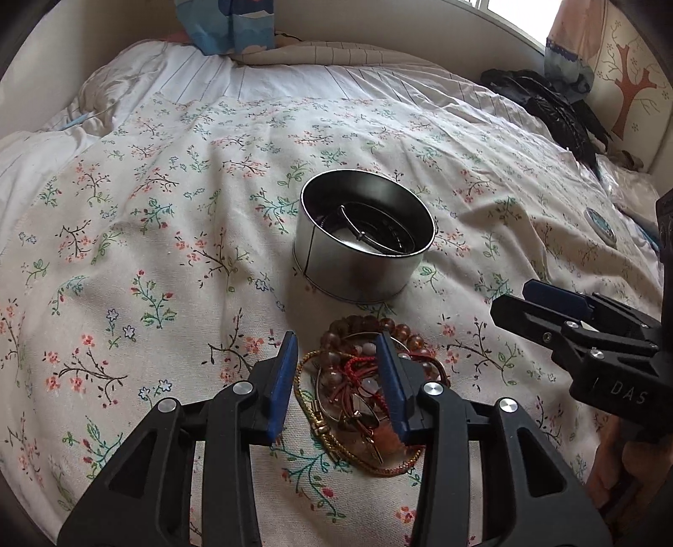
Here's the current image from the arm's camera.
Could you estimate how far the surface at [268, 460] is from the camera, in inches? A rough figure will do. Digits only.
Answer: 4
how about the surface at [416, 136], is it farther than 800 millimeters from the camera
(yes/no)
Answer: no
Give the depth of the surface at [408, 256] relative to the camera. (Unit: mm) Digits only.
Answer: 151
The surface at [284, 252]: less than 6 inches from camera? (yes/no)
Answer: no
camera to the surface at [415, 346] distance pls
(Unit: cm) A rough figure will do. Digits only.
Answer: 16
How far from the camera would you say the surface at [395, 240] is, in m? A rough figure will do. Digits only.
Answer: 0.20
